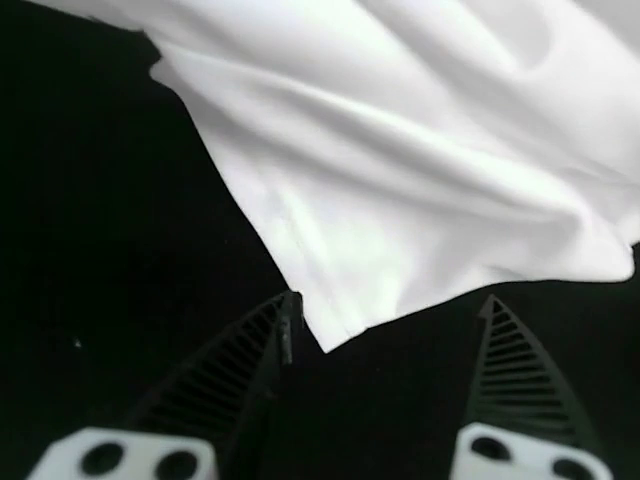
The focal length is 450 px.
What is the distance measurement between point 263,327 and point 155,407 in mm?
35

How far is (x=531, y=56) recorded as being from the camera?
0.140 meters

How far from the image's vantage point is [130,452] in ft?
0.243

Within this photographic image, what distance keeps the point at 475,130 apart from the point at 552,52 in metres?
0.031

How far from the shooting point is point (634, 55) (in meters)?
0.139

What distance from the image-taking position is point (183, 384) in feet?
0.309

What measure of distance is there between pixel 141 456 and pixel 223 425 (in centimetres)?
1.7

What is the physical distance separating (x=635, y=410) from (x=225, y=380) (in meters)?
0.166

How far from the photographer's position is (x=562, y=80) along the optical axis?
14.1cm

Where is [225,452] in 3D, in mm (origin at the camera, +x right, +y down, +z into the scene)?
(-16, 38, 79)

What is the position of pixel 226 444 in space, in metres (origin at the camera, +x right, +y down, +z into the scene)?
(-0.016, 0.038, 0.082)

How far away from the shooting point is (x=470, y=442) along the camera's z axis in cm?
7.6

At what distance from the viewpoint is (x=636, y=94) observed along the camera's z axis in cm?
14.1

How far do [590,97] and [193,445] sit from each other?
5.78 inches

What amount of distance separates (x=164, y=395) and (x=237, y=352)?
2.0 centimetres

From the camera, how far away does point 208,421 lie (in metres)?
0.087

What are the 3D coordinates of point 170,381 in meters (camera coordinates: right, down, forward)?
(-0.030, 0.031, 0.094)

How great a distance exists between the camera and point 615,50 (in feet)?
0.457
